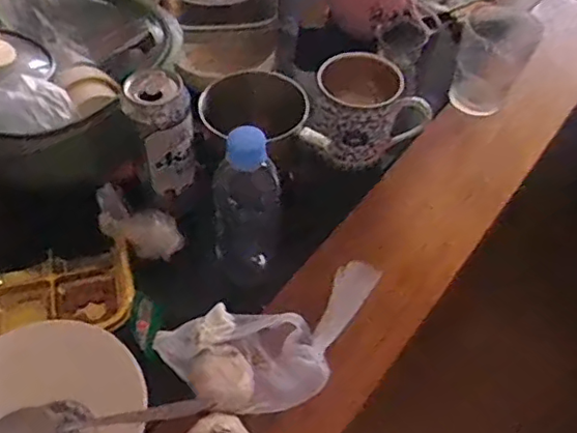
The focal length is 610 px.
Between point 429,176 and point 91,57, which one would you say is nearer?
point 91,57

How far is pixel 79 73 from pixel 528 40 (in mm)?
532

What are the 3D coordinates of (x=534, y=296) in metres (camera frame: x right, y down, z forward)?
(0.363, 0.120, 0.952)

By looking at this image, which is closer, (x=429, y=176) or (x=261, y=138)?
(x=261, y=138)

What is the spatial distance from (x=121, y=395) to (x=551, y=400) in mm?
693

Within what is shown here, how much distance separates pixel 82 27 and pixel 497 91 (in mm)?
515

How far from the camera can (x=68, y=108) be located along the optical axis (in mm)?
587

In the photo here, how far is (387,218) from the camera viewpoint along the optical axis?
84.7 centimetres

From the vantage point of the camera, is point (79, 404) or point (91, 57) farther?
point (91, 57)

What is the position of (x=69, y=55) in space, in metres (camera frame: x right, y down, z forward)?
(-0.241, -0.177, 0.647)

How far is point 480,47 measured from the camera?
752 mm

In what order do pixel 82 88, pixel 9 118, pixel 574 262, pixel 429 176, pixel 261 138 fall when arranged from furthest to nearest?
1. pixel 574 262
2. pixel 429 176
3. pixel 82 88
4. pixel 9 118
5. pixel 261 138

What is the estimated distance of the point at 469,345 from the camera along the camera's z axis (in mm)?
963

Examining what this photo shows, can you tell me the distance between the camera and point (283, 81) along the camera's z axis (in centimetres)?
66.4

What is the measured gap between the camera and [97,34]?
26.75 inches

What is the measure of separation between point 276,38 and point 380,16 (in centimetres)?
14.8

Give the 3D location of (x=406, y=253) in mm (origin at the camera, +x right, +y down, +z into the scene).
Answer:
(158, 50, 850)

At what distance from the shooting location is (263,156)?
519mm

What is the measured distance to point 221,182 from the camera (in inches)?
21.18

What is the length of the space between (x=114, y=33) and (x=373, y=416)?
686 millimetres

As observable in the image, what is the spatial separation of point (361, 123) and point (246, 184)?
0.618 ft

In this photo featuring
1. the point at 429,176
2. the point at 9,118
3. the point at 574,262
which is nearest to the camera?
the point at 9,118

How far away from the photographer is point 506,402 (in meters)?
0.952
